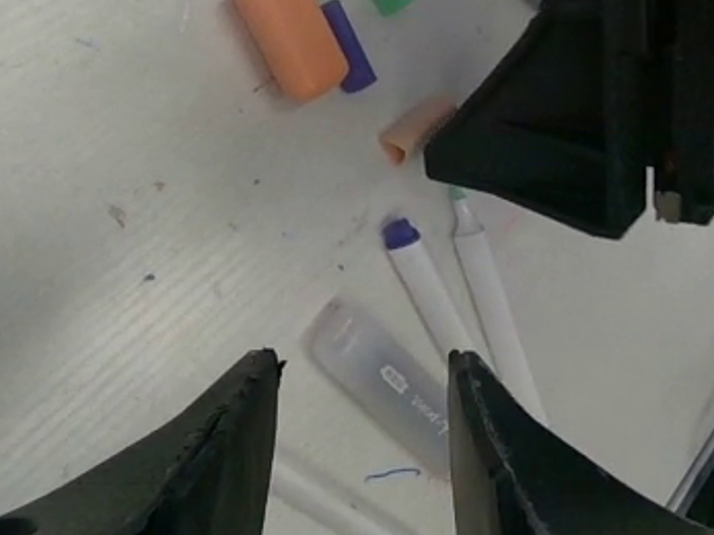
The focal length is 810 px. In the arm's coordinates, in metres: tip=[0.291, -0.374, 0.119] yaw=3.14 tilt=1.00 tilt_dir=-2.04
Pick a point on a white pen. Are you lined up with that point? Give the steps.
White pen: pixel (472, 241)
Going straight down, the gripper lands at: (165, 308)
Gap right in the picture ≈ 0.114 m
Gap up in the picture ≈ 0.019 m
Picture right, in the arm's axes = (cos(yaw), sin(yaw)) = (cos(3.14), sin(3.14)) = (-1.000, 0.002)
Picture up, in the arm's axes = (-sin(yaw), cos(yaw)) = (-0.002, -1.000)
Move = gap right · picture right + gap up · picture up = 0.114 · (-1.000, 0.002) + 0.019 · (-0.002, -1.000) = (-0.114, -0.019) m
Goal = tip + move = (0.291, -0.374) + (-0.114, -0.019) = (0.177, -0.393) m
Distance to move = √((-0.114)² + (-0.019)²) = 0.116 m
Lined up (within 0.02 m)? 0.116 ≥ 0.02, so no
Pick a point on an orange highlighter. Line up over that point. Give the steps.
Orange highlighter: pixel (276, 1)
Going straight down, the gripper lands at: (165, 308)
Gap right in the picture ≈ 0.027 m
Gap up in the picture ≈ 0.092 m
Picture right, in the arm's axes = (cos(yaw), sin(yaw)) = (cos(3.14), sin(3.14)) = (-1.000, 0.002)
Picture up, in the arm's axes = (-sin(yaw), cos(yaw)) = (-0.002, -1.000)
Move = gap right · picture right + gap up · picture up = 0.027 · (-1.000, 0.002) + 0.092 · (-0.002, -1.000) = (-0.027, -0.092) m
Goal = tip + move = (0.291, -0.374) + (-0.027, -0.092) = (0.264, -0.466) m
Distance to move = √((-0.027)² + (-0.092)²) = 0.096 m
Lined up already (within 0.02 m)? 0.096 ≥ 0.02, so no
